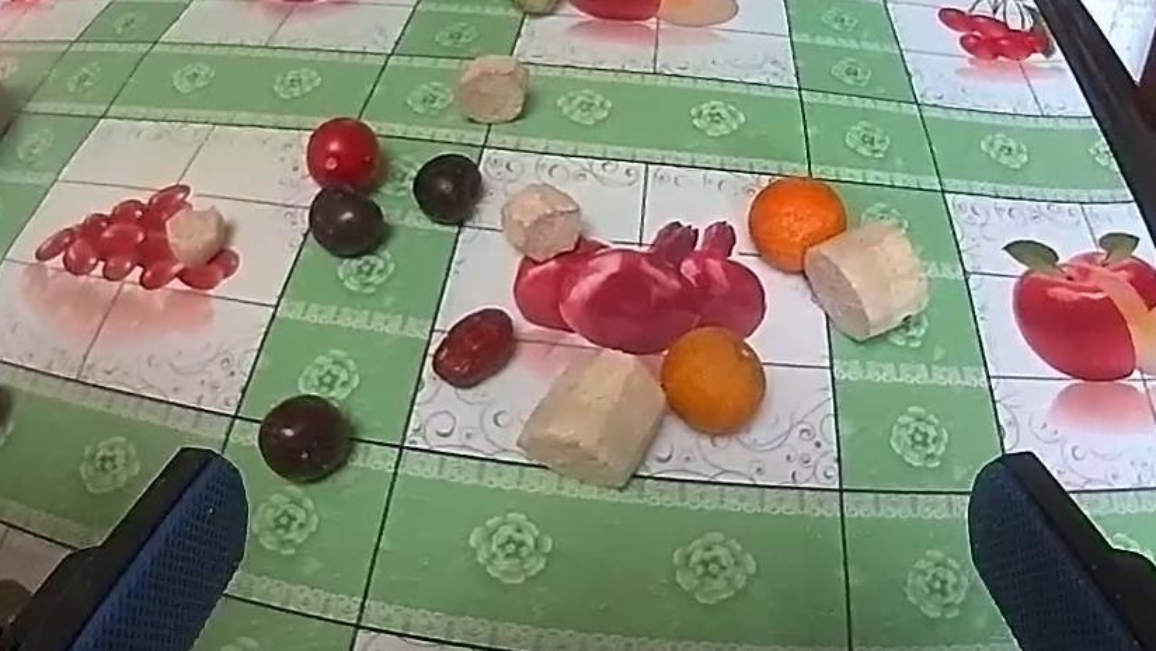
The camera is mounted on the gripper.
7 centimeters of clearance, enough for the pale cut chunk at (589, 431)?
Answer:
Yes
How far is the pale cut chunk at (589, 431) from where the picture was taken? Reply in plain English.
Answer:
It's 23.0 centimeters away.
